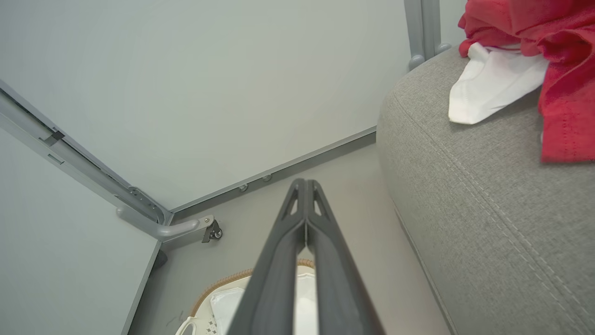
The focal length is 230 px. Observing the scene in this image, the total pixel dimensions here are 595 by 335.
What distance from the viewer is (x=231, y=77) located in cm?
58.0

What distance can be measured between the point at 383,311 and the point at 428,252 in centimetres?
23.4

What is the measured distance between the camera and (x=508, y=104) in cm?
20.7

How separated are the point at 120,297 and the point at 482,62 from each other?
2.935 feet

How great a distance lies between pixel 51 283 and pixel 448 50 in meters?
0.89

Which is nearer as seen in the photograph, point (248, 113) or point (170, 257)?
point (248, 113)

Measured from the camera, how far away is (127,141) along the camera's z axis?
66.7 centimetres

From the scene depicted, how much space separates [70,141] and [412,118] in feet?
2.91

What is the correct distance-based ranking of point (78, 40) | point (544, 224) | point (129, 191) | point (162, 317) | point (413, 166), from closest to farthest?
1. point (544, 224)
2. point (413, 166)
3. point (78, 40)
4. point (162, 317)
5. point (129, 191)

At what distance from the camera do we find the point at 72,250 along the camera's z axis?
523 mm

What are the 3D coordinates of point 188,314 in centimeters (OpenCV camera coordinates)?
(-30.2, 40.9, 61.6)

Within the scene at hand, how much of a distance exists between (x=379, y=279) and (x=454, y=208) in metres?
0.33

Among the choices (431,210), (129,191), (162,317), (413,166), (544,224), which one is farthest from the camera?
(129,191)

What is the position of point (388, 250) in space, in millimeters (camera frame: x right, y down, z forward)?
(204, 187, 504)

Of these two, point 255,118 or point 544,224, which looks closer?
point 544,224

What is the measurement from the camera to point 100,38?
1.609ft

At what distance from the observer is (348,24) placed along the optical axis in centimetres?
52.6

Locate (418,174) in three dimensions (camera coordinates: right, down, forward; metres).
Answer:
(0.141, 0.009, 0.264)

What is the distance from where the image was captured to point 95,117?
24.01 inches

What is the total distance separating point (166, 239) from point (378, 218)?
680mm

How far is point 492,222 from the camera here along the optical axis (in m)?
0.18

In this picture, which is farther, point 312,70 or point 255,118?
point 255,118

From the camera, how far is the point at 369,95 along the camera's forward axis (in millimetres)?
641
